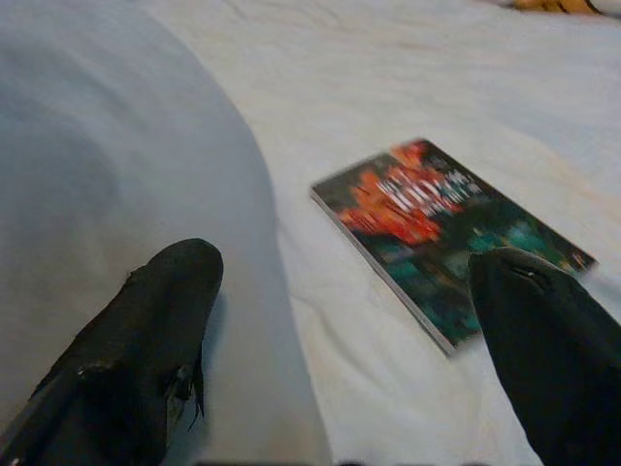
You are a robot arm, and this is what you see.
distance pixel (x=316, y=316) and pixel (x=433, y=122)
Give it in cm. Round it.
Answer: Roughly 32 cm.
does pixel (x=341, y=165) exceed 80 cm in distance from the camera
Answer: No.
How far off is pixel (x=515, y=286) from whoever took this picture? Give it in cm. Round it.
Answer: Roughly 8 cm.
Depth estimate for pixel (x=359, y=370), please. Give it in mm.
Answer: Roughly 269 mm.
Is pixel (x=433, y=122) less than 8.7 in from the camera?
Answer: No.
